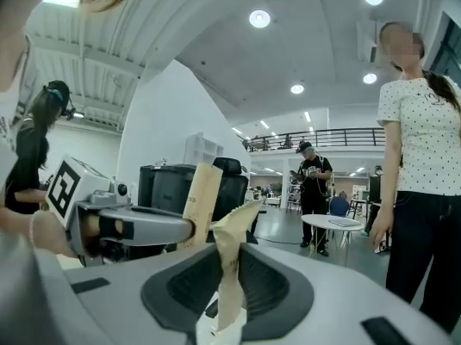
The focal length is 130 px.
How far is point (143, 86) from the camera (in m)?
1.154
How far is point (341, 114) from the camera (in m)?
4.364
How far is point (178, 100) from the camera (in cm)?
237.8
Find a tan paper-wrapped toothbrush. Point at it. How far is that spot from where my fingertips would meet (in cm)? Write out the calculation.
Where the fingertips would meet: pixel (226, 241), depth ≈ 10.7 cm
Tan paper-wrapped toothbrush: pixel (206, 181), depth ≈ 14.9 cm
Ahead = object depth − fingertip depth = 14.9 − 10.7 = 4.2 cm
Right of the fingertips ≈ -2.6 cm
Down from the fingertips ≈ -5.2 cm
Straight-line distance = √(ahead² + right² + down²) = √(4.2² + (-2.6)² + (-5.2)²) = 7.2 cm
